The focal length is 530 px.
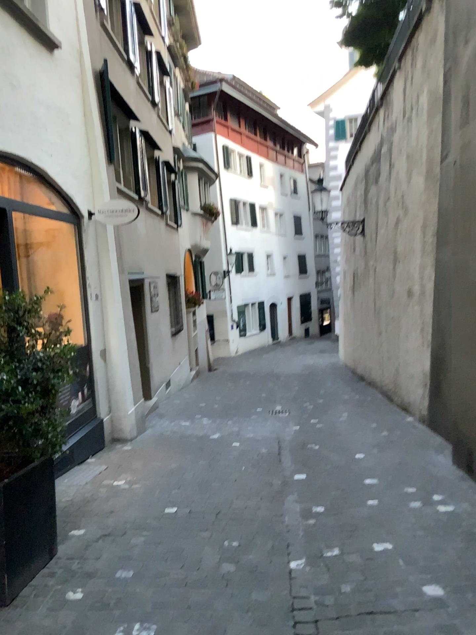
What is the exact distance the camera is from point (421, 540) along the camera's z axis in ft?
10.3

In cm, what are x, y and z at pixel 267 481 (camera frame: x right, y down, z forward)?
(26, 145, 446)

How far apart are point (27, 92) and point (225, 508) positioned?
3.85 m

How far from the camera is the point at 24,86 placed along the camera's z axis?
4.55 m

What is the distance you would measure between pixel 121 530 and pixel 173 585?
83cm

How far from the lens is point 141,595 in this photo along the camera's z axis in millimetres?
2664

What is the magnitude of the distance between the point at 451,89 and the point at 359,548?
3.76m

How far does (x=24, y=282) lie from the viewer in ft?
14.5

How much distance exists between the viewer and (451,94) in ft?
14.8

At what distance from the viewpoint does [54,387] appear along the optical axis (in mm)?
2961

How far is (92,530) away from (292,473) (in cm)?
186

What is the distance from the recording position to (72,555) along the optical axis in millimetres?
3105

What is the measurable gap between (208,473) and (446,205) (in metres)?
3.22

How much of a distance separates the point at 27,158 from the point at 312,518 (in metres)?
3.68

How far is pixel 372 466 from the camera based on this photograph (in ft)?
15.4

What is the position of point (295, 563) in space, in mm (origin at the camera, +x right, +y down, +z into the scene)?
(324, 1409, 2936)

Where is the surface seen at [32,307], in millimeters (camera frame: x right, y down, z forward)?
(-1152, -17, 2961)

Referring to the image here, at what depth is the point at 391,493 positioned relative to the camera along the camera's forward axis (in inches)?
157
